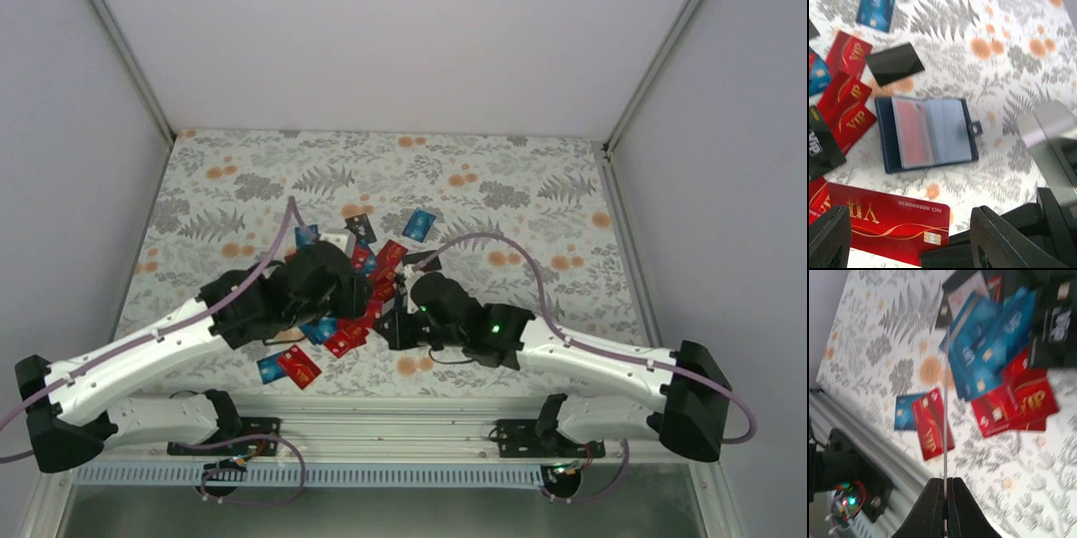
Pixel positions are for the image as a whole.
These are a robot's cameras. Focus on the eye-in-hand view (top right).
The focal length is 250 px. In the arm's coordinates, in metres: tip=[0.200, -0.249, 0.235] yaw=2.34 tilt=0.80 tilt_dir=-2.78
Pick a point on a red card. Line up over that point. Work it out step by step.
Red card: at (892, 218)
Where the gripper would land: (868, 211)
Error right in the image ≈ 0.015 m
Error up in the image ≈ -0.005 m
Image right, in the arm's axes = (cos(yaw), sin(yaw)) = (cos(2.34), sin(2.34)) = (-0.696, 0.718)
Image up, in the arm's axes = (-sin(yaw), cos(yaw)) = (-0.718, -0.696)
Move = error right * image right + error up * image up = 0.015 * (-0.696, 0.718) + (-0.005) * (-0.718, -0.696) = (-0.007, 0.014) m
New position = tip + move = (0.200, -0.249) + (-0.007, 0.014) = (0.193, -0.235) m
Length of the move = sqrt((-0.007)^2 + 0.014^2) = 0.016 m
Lined up to begin with (within 0.02 m)? 0.016 < 0.02, so yes
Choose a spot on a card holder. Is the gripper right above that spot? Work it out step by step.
Card holder: at (927, 132)
Where the gripper would land: (868, 211)
Error right in the image ≈ 0.112 m
Error up in the image ≈ 0.101 m
Image right, in the arm's axes = (cos(yaw), sin(yaw)) = (cos(2.34), sin(2.34)) = (-0.696, 0.718)
Image up, in the arm's axes = (-sin(yaw), cos(yaw)) = (-0.718, -0.696)
Move = error right * image right + error up * image up = 0.112 * (-0.696, 0.718) + 0.101 * (-0.718, -0.696) = (-0.150, 0.010) m
New position = tip + move = (0.200, -0.249) + (-0.150, 0.010) = (0.050, -0.239) m
Length of the move = sqrt((-0.150)^2 + 0.010^2) = 0.150 m
Lined up (within 0.02 m)? 0.150 >= 0.02, so no
